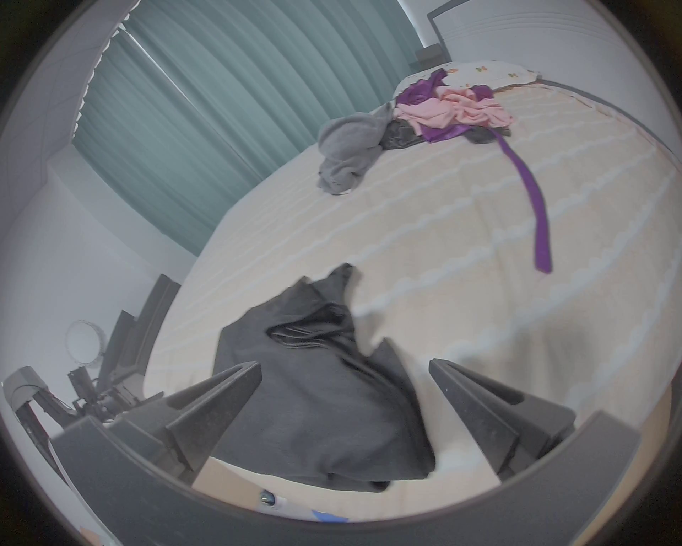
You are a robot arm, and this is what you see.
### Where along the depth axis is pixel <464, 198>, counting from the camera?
7.8 inches.

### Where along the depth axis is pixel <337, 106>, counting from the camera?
43.1 inches.

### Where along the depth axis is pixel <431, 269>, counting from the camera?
6.9 inches.

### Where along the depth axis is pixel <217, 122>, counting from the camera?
41.2 inches.

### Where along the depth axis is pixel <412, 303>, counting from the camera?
6.6 inches.

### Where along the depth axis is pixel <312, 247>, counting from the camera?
12.3 inches.

